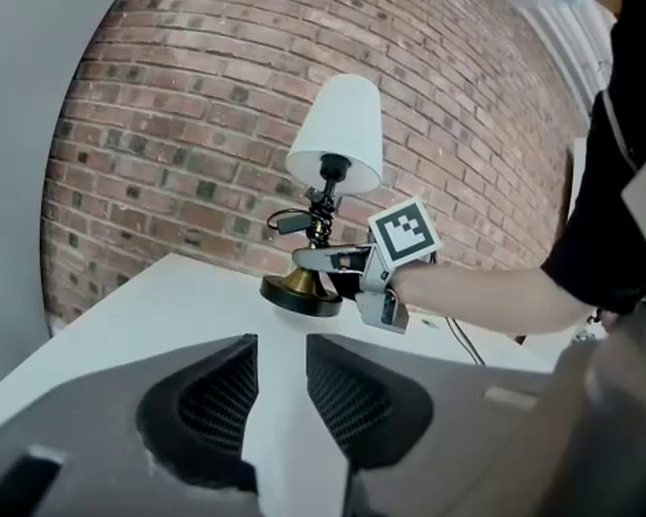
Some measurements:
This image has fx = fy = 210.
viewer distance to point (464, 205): 614 mm
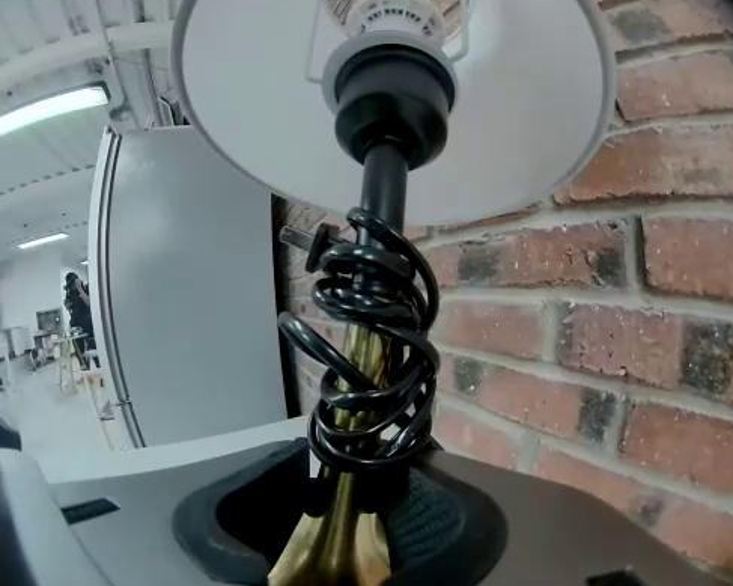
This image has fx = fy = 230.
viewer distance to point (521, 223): 173 mm
